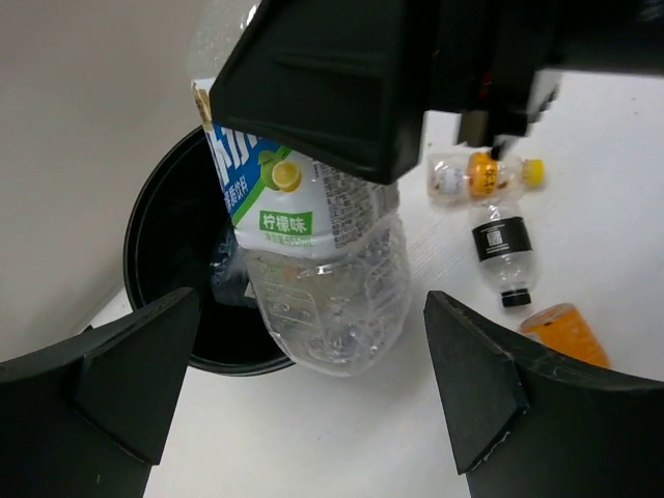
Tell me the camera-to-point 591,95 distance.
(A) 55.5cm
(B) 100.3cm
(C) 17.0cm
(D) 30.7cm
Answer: (A)
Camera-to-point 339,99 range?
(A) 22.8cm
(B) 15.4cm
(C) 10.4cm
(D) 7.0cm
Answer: (C)
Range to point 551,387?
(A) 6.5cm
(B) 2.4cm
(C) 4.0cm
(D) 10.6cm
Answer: (A)
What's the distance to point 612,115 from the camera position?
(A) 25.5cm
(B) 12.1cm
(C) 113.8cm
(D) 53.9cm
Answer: (D)
